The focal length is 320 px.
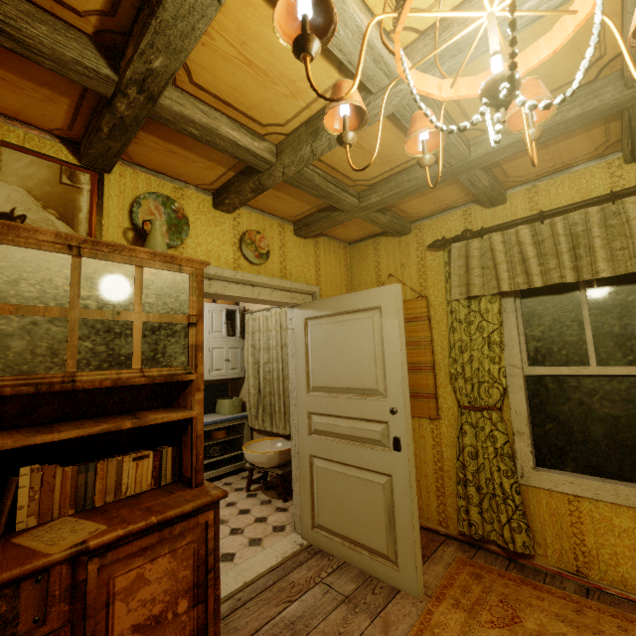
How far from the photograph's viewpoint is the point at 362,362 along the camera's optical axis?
2.47 metres

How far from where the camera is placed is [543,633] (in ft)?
5.90

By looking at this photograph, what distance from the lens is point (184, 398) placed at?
1.84m

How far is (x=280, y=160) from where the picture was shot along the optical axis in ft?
6.32

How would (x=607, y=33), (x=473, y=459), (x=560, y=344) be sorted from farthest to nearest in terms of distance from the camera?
(x=473, y=459) > (x=560, y=344) > (x=607, y=33)

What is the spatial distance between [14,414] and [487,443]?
2985 millimetres

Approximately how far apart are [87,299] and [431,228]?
9.14ft

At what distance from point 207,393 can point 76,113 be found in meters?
4.06

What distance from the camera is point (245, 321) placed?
491 cm

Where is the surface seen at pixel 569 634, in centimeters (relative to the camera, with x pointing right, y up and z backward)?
(141, -178, -178)

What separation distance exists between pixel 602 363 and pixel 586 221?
3.25 feet

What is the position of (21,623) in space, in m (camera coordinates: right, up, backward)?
(-1.02, -1.05, -1.09)

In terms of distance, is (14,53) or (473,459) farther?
(473,459)

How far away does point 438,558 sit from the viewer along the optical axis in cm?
251

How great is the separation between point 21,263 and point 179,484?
1301 mm

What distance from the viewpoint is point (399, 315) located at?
2.30 meters

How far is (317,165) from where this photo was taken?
219cm

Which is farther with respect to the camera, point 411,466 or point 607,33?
point 411,466

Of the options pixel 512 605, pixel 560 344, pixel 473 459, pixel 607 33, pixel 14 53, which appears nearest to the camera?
pixel 14 53

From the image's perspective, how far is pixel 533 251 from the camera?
2.34 m

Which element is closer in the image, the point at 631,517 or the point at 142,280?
the point at 142,280

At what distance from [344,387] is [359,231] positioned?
67.0 inches

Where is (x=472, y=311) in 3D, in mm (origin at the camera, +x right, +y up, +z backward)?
(1293, 54, -2660)
